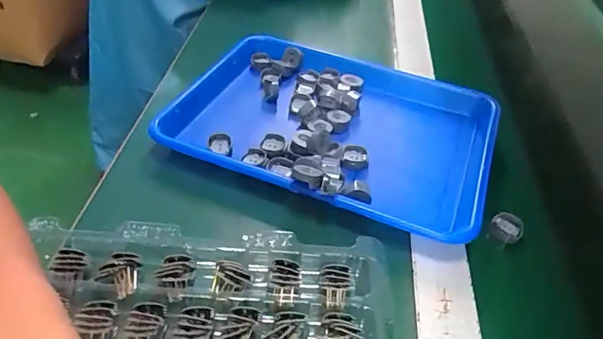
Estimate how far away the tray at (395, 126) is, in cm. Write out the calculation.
Edges: (156, 117), (484, 210)
Actual span: about 37.6 cm
Span in the image = sqrt((484 - 156)^2 + (210 - 117)^2) = 341 px
Focal length: about 480 px
Depth = focal length * actual span / span in the image = 480 * 37.6 / 341 = 52.9 cm
